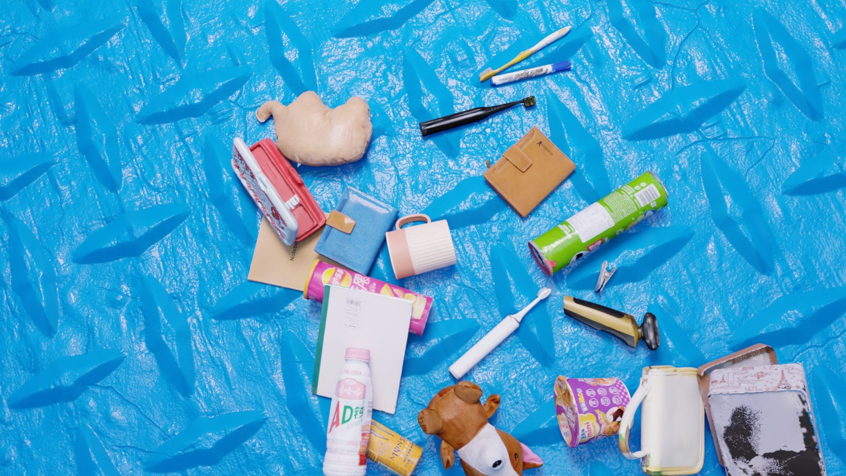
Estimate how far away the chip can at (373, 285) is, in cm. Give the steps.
Opposite edges: (307, 277), (427, 316)
Actual size across the view ≈ 21.4 cm
Apparent size = √((427 − 307)² + (316 − 277)²) = 126 px
Focal length ≈ 610 px
Depth = focal length × actual size / apparent size = 610 × 21.4 / 126 = 103.6 cm
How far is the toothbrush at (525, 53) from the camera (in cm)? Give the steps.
Opposite edges: (479, 78), (570, 28)
Actual size across the view ≈ 18.9 cm
Apparent size = √((570 − 479)² + (78 − 28)²) = 104 px
Depth = focal length × actual size / apparent size = 610 × 18.9 / 104 = 110.9 cm
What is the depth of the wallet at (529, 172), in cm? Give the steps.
Opposite edges: (501, 196), (555, 145)
Actual size across the view ≈ 13.1 cm
Apparent size = √((555 − 501)² + (196 − 145)²) = 74 px
Depth = focal length × actual size / apparent size = 610 × 13.1 / 74 = 108.0 cm
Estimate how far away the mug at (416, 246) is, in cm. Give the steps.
Opposite edges: (388, 250), (451, 234)
Actual size across the view ≈ 11.1 cm
Apparent size = √((451 − 388)² + (250 − 234)²) = 65 px
Depth = focal length × actual size / apparent size = 610 × 11.1 / 65 = 104.2 cm
